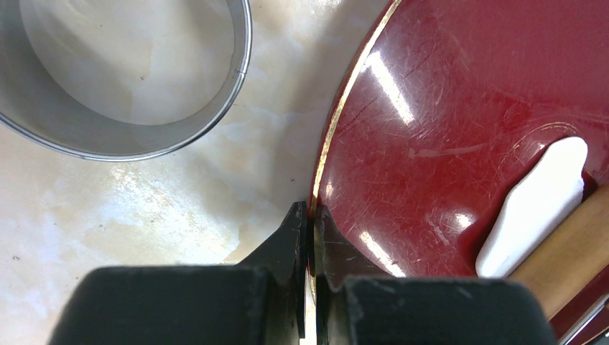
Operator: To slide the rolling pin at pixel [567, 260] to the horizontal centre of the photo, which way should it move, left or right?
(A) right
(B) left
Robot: (B) left
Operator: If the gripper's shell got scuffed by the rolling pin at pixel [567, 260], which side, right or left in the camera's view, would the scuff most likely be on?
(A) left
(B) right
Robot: (B) right
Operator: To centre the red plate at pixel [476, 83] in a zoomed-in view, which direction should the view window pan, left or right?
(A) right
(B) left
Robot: (A) right
